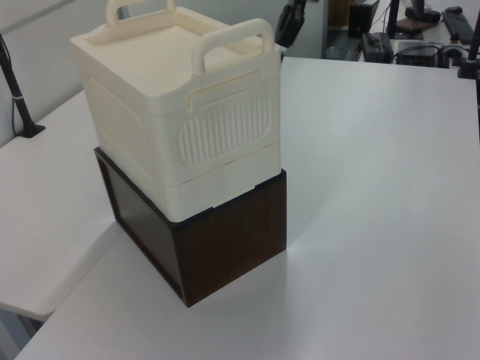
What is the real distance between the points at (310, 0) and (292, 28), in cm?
6.3
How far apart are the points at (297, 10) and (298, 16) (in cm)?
1.4
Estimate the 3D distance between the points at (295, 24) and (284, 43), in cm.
4.7
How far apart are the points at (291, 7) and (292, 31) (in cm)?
4.7
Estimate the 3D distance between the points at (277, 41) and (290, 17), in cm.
6.8
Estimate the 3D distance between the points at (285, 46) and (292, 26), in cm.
5.1
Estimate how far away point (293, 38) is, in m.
0.82
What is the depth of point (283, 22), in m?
0.83
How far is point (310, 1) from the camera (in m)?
0.82
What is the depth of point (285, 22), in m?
0.83
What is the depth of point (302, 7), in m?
0.80
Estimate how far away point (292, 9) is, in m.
0.80
